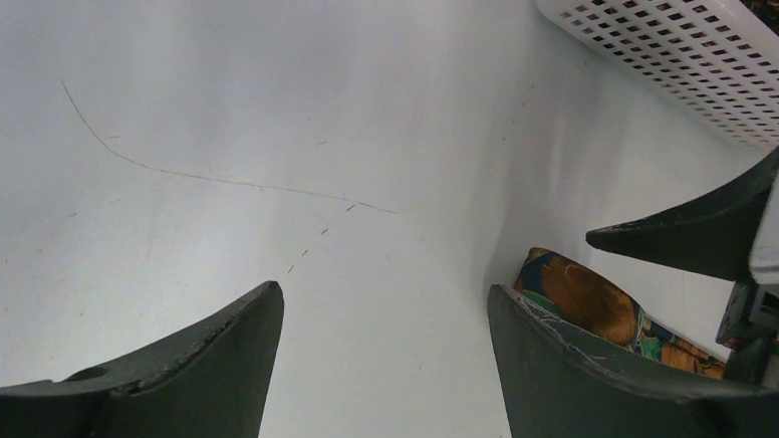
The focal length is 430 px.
* **the white plastic basket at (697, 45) sideways distance from gripper:** 0.19 m right
* **axial distance tip to the white plastic basket:** 0.17 m
